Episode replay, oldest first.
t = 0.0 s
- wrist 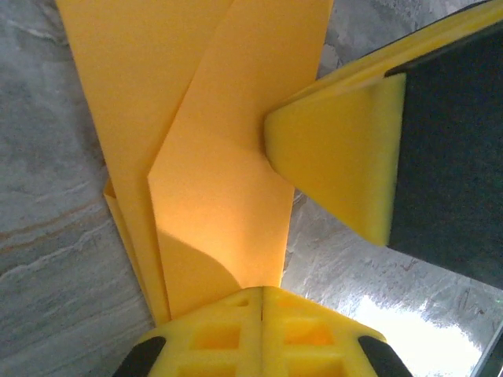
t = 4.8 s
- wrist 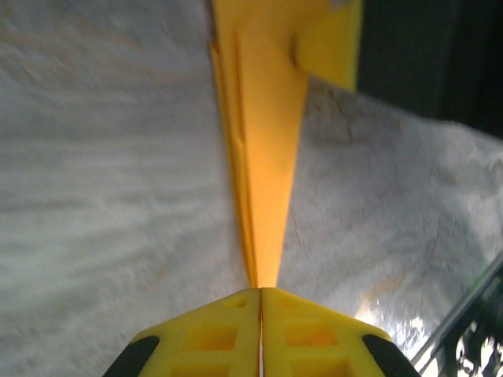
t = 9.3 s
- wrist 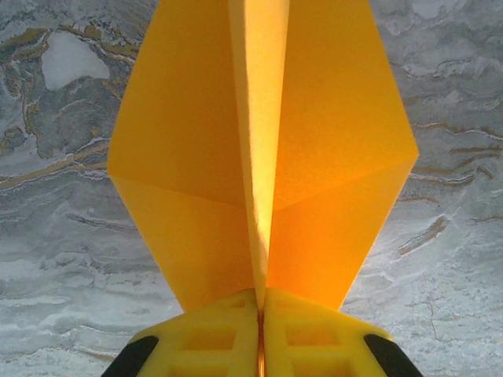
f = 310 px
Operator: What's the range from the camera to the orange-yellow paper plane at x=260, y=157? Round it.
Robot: ~0.07 m
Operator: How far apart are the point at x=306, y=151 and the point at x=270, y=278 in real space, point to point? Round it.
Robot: ~0.04 m
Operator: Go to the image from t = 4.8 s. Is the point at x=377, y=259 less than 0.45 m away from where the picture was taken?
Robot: yes
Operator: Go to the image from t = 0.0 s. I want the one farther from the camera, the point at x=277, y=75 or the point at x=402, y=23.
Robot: the point at x=402, y=23
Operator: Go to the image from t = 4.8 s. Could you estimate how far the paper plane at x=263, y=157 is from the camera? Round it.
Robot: ~0.14 m
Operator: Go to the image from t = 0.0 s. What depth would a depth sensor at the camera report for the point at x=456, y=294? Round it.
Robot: ~0.20 m
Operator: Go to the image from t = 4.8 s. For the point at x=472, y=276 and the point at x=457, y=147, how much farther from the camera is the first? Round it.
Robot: ~0.04 m
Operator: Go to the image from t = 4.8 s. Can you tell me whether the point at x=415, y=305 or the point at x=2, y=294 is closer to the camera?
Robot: the point at x=2, y=294
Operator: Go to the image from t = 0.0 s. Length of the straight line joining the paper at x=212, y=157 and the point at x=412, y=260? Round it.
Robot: ~0.13 m
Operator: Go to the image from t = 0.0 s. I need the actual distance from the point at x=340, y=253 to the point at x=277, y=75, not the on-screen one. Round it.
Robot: ~0.07 m
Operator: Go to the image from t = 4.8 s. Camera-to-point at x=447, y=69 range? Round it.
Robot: ~0.11 m
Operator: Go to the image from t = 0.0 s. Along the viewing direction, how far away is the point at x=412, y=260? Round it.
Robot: ~0.15 m
